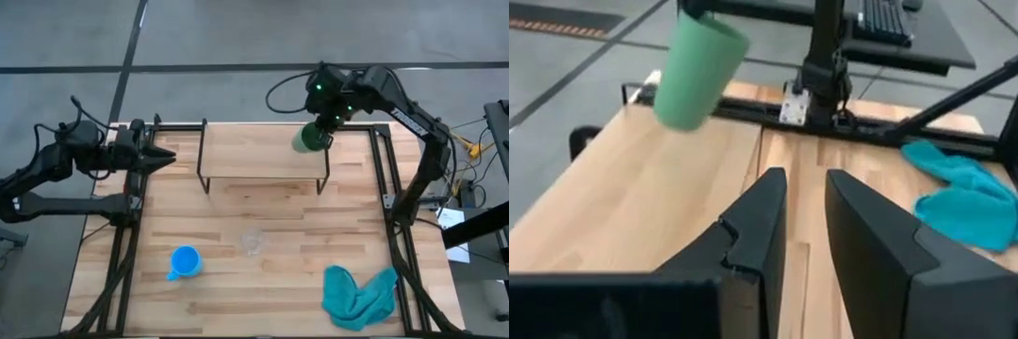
Distance from the fingertips to the green cup @ (696, 69): 14.6 inches.
